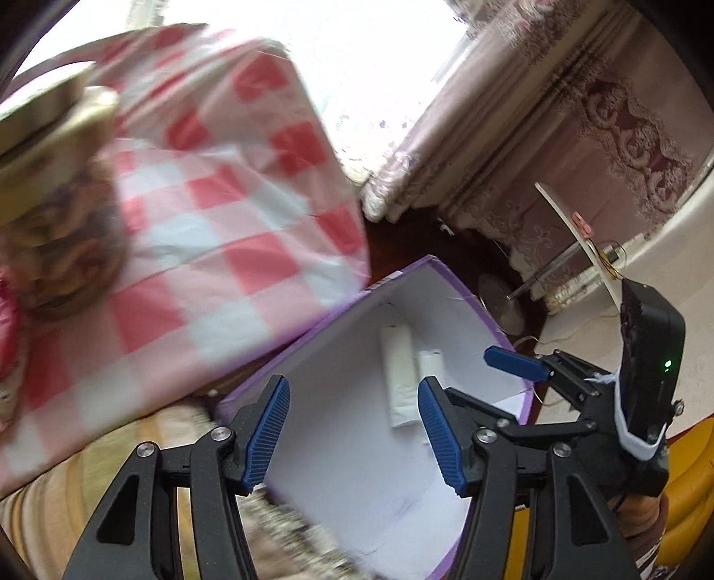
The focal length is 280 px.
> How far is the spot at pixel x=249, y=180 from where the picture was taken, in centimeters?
From where the picture was taken, the spot at pixel x=249, y=180 is about 26.5 cm away.
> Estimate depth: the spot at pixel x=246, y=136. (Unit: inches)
The spot at pixel x=246, y=136 lies at roughly 10.1 in from the camera.
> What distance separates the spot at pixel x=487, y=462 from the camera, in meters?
From the viewpoint of this photo, the spot at pixel x=487, y=462 is 0.060 m away.
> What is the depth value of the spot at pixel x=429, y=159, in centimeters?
From the viewpoint of this photo, the spot at pixel x=429, y=159 is 96.8 cm away.
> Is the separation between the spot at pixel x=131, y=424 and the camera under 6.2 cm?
no
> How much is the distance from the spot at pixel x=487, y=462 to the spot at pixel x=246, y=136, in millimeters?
The actual distance between the spot at pixel x=487, y=462 and the spot at pixel x=246, y=136 is close to 349 mm.
